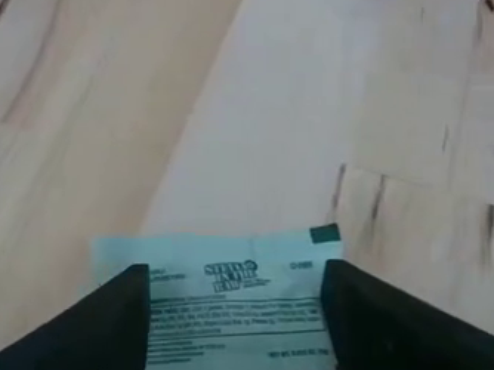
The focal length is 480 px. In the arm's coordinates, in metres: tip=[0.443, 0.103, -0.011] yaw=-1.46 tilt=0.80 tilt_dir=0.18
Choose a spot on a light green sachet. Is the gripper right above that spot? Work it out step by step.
Light green sachet: at (235, 317)
Where the gripper would land: (242, 284)
Gap right in the picture ≈ -0.001 m
Gap up in the picture ≈ -0.011 m
Picture right, in the arm's axes = (cos(yaw), sin(yaw)) = (cos(-1.46), sin(-1.46)) = (0.111, -0.994)
Picture up, in the arm's axes = (-sin(yaw), cos(yaw)) = (0.994, 0.111)
Move = gap right × picture right + gap up × picture up = -0.001 × (0.111, -0.994) + (-0.011) × (0.994, 0.111) = (-0.011, 0.000) m
New position = tip + move = (0.443, 0.103) + (-0.011, 0.000) = (0.432, 0.103) m
Distance to move = √((-0.011)² + 0.000²) = 0.011 m
Lined up (within 0.02 m)? 0.011 < 0.02, so yes
